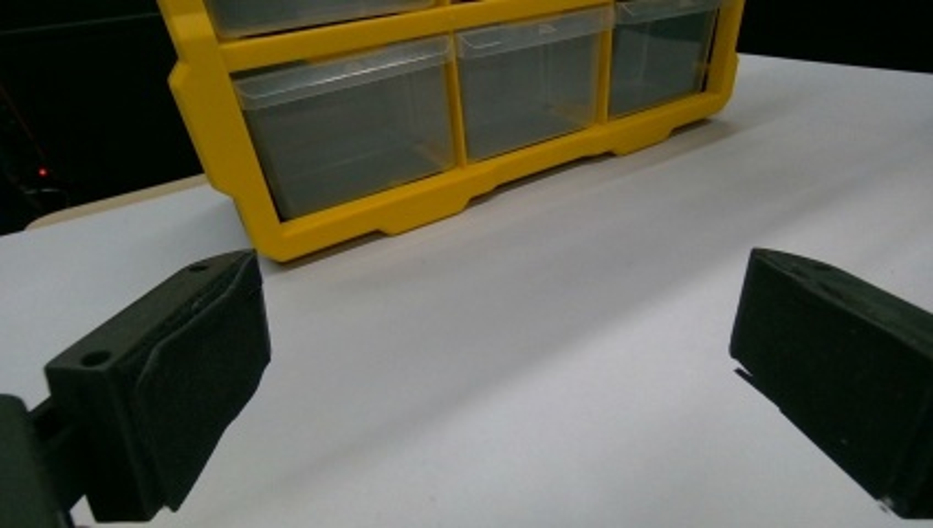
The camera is 147 millimetres above the table.
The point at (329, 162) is 53 millimetres above the table.
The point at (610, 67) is 68 millimetres above the table.
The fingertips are 83 millimetres off the table.
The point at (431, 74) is 88 millimetres above the table.
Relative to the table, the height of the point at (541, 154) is 21 millimetres.
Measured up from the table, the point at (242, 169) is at 64 millimetres.
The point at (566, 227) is 0 millimetres above the table.
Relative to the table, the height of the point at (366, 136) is 62 millimetres.
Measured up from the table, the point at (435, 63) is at 94 millimetres.
